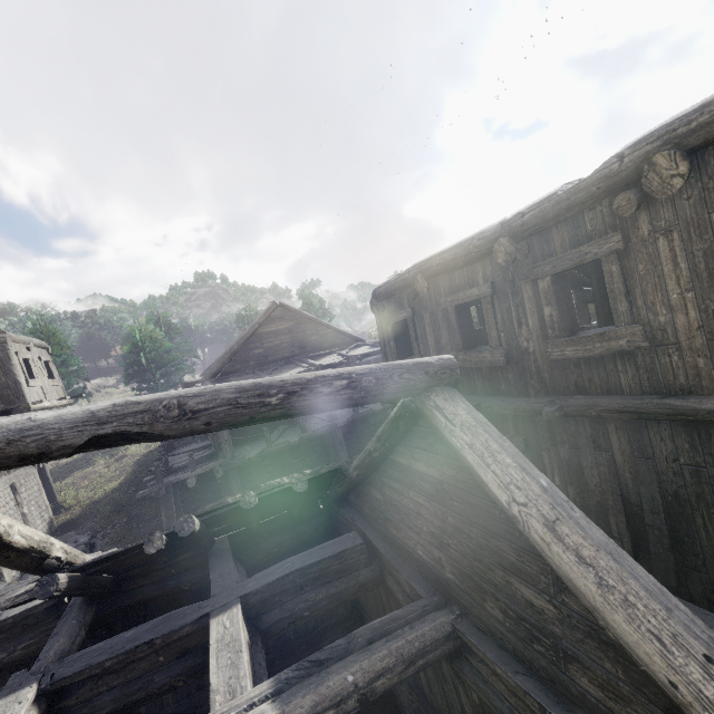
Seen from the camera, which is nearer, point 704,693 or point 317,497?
point 704,693

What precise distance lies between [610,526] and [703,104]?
505 cm

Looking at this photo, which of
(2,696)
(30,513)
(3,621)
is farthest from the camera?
(30,513)

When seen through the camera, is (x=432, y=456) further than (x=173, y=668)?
No

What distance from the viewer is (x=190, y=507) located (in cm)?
1667

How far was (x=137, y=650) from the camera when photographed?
4.54 meters

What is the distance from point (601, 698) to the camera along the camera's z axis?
256 centimetres

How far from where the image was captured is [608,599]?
2.28 meters

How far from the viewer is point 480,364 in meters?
6.63

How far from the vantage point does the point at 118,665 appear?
14.7 ft

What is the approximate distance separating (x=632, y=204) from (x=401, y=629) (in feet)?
17.6

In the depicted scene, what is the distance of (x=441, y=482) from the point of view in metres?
4.07

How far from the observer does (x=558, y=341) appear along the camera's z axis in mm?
5176

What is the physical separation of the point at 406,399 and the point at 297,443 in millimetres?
10933

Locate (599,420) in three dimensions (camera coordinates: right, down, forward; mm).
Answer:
(3332, 866, 4902)

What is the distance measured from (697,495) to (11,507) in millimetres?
21469

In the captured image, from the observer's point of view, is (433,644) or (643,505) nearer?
(433,644)

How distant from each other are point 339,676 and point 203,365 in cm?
6918

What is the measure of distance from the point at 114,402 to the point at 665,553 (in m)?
6.45

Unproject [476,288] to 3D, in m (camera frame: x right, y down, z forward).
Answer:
(2.14, -1.22, 6.36)

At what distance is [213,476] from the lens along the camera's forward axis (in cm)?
1947

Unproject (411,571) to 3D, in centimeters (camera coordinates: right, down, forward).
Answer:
(74, 295, 491)

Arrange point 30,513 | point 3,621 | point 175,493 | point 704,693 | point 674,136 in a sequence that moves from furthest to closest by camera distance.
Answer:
point 30,513, point 175,493, point 3,621, point 674,136, point 704,693
